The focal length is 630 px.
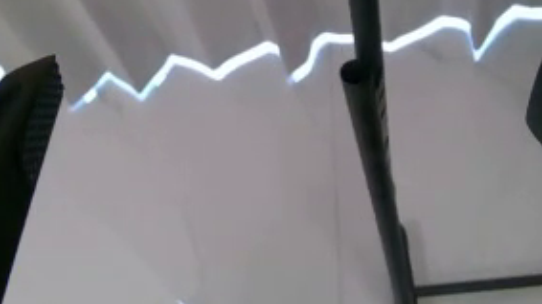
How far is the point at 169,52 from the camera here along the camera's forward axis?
1411 millimetres

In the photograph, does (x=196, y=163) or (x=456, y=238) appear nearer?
(x=456, y=238)

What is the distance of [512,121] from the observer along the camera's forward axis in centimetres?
120.8

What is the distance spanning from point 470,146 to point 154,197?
0.641m

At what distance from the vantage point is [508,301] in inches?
41.99

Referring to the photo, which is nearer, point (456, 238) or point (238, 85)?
point (456, 238)

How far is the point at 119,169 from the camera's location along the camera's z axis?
4.438 feet

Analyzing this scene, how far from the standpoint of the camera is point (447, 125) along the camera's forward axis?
4.083 ft

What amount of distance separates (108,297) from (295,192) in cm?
41.6

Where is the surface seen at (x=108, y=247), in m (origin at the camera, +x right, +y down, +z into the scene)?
(-0.329, 0.192, 1.269)

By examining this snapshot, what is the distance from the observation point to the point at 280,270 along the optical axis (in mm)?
1175

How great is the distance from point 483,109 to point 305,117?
356 mm

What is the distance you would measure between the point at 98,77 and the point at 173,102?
0.657 ft

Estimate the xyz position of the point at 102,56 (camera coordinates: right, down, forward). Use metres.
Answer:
(-0.383, -0.219, 1.388)

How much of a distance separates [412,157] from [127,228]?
1.936ft

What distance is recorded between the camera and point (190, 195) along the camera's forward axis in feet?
4.222

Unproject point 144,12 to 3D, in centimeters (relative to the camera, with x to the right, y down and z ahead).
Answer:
(-26.9, -29.9, 129.5)

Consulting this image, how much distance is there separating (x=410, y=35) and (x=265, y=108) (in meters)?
0.354

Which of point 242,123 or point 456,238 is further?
point 242,123

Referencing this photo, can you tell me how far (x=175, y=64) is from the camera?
4.711 feet

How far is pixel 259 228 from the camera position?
4.009 feet
